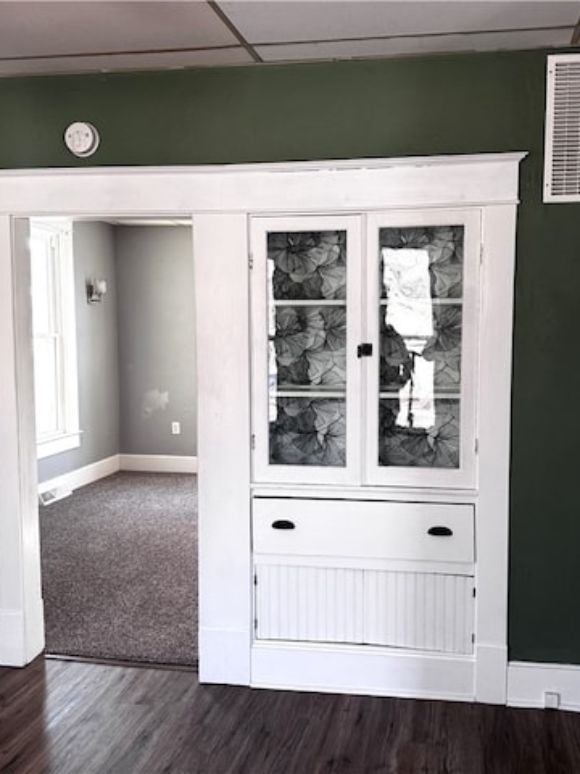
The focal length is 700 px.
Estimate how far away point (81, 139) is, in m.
2.781
